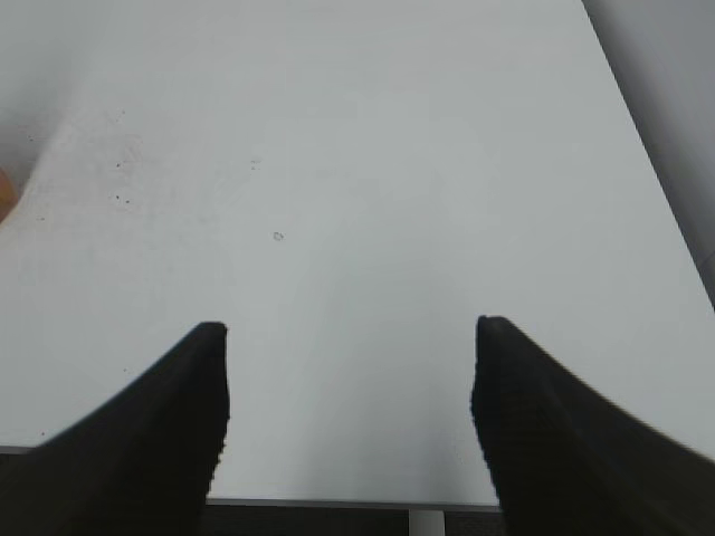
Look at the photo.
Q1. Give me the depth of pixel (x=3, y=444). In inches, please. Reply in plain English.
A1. Pixel (x=3, y=444) sits 12.3in from the camera.

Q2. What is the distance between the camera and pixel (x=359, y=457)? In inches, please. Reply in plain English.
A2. Relative to the camera, pixel (x=359, y=457) sits at a depth of 12.5in.

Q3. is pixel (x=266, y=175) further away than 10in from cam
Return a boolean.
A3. True

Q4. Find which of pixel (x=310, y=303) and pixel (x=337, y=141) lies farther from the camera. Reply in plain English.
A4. Of pixel (x=310, y=303) and pixel (x=337, y=141), the one with the larger depth is pixel (x=337, y=141).

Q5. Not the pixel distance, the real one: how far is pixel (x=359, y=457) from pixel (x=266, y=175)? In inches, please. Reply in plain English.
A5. Straight-line distance, pixel (x=359, y=457) to pixel (x=266, y=175): 9.3in.

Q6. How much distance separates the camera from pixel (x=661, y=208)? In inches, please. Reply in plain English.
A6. Pixel (x=661, y=208) lies at roughly 17.5in from the camera.

